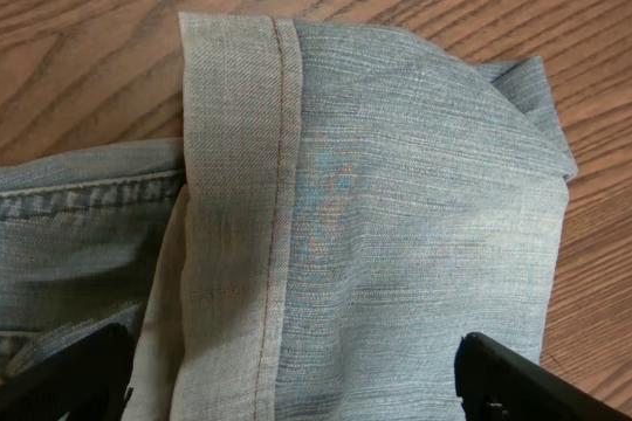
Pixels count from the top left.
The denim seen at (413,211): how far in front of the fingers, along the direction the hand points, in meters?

about 0.056 meters

